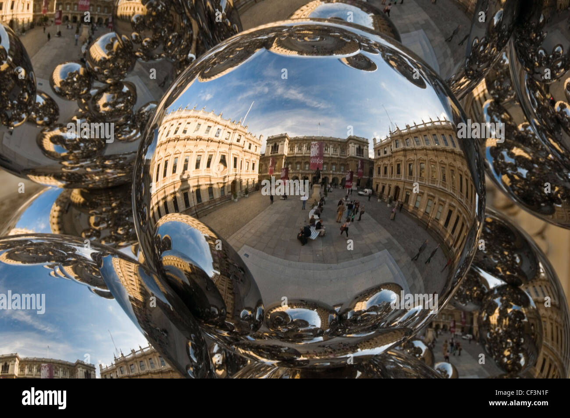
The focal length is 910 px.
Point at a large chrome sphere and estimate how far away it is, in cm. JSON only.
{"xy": [261, 234], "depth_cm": 251.4}
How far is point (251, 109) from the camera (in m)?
2.496
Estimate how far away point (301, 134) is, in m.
2.457
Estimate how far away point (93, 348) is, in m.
2.794
